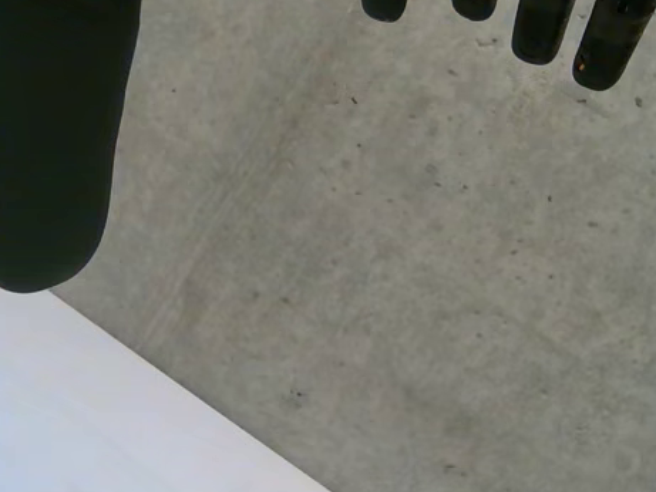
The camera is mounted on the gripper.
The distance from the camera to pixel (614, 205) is 62.9 cm.
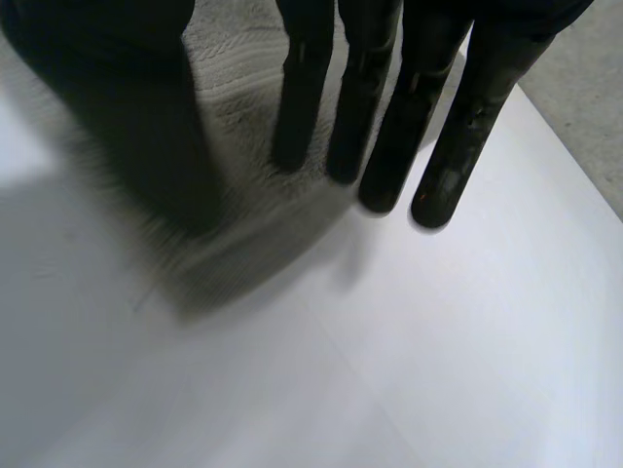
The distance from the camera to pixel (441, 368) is 18.4 cm.
